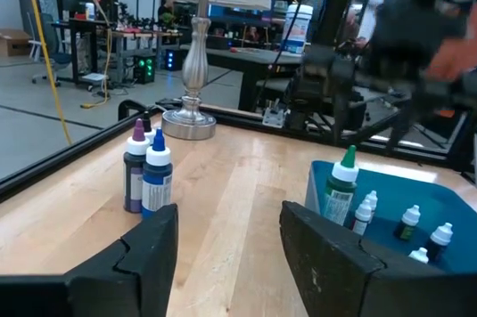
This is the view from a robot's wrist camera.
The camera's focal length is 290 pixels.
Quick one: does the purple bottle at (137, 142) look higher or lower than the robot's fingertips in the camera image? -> In the camera image, the purple bottle at (137, 142) appears higher than the robot's fingertips.
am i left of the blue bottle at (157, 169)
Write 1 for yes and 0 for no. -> 0
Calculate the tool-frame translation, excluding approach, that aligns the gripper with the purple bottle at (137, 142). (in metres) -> In the gripper's frame, pointing the fingers straight at the purple bottle at (137, 142) calls for a shift of 0.084 metres left and 0.042 metres down.
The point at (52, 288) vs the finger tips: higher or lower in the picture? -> The point at (52, 288) is lower in the picture.
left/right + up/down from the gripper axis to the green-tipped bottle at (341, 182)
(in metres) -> Move the gripper 0.150 metres right and 0.080 metres down.
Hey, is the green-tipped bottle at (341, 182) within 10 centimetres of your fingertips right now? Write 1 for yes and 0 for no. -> 0
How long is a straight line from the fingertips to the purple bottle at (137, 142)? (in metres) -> Distance is 0.246 metres.
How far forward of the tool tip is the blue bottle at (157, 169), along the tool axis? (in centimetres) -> 20.2 centimetres in the pointing direction.
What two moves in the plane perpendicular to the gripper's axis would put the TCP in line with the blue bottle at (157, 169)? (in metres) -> In gripper coordinates, pointing the fingers straight at the blue bottle at (157, 169) calls for a shift of 0.059 metres left and 0.065 metres down.
